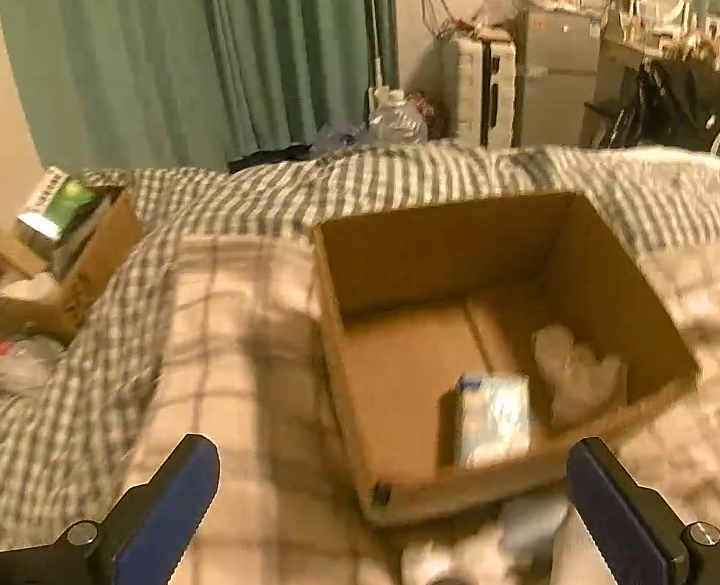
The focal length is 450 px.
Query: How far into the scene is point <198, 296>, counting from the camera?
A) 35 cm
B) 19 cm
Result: A
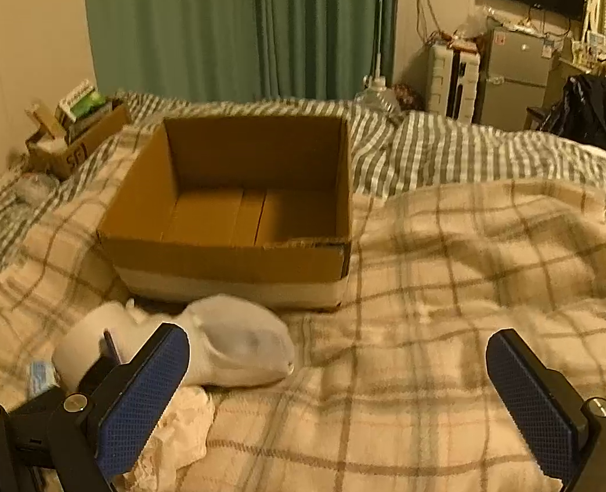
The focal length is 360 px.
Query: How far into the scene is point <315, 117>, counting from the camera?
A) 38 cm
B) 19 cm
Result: A
